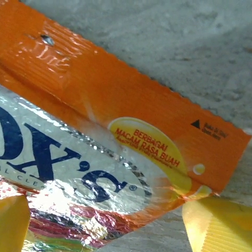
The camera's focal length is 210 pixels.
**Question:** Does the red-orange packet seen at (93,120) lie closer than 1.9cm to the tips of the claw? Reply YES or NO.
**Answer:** NO.

